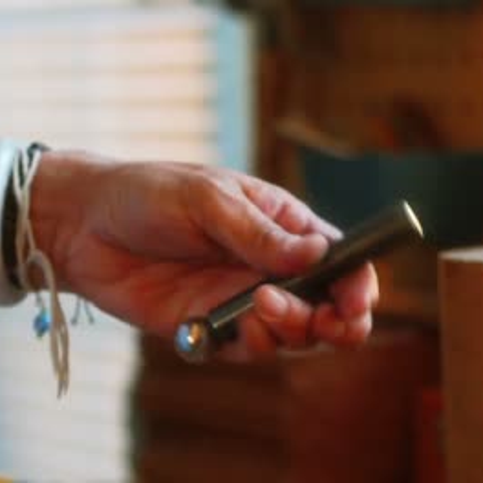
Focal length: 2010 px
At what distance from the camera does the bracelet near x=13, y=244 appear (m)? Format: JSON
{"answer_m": 0.955}
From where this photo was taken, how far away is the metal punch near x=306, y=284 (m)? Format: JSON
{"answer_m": 0.831}
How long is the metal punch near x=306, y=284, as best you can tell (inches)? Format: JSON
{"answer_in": 4.4}
